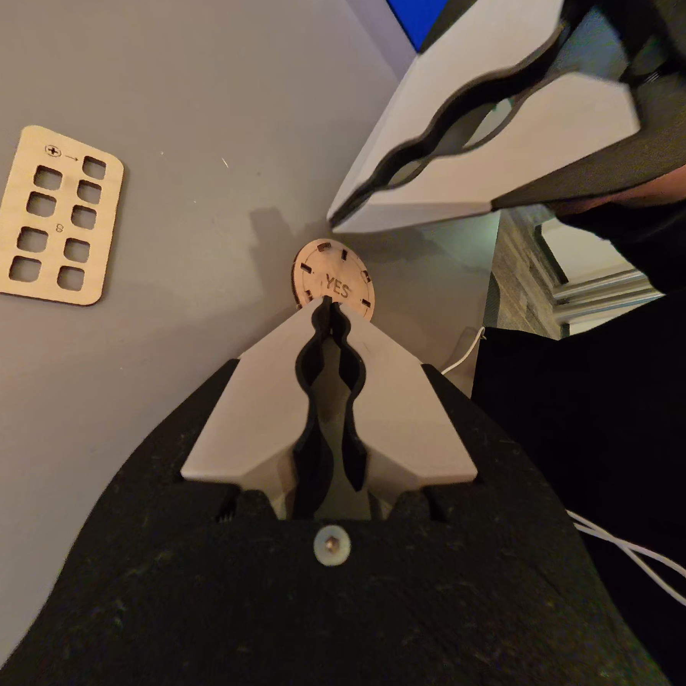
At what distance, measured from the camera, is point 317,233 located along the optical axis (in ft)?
0.53

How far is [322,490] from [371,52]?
300mm

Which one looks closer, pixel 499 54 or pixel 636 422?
pixel 499 54

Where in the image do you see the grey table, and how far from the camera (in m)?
(168, 85), 0.123 m

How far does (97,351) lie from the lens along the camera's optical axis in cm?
9.4

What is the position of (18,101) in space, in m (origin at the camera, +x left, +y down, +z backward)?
(0.100, -0.074, -0.091)

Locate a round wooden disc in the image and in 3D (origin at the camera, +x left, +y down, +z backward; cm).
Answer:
[334,279], at (0.5, -3.4, -16.0)

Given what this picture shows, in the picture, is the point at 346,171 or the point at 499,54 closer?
the point at 499,54

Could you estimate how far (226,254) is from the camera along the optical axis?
127mm

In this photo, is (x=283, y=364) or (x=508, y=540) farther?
(x=283, y=364)

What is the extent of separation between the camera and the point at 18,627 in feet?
0.25

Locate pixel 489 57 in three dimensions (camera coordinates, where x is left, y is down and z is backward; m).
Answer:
(-0.046, -0.091, -0.096)

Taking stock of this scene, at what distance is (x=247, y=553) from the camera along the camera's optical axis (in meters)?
0.05

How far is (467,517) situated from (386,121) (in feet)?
0.41

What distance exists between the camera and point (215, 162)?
0.13 meters

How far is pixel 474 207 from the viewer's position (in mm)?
109

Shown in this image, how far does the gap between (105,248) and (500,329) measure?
28.9 centimetres

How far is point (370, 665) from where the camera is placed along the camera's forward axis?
40 millimetres
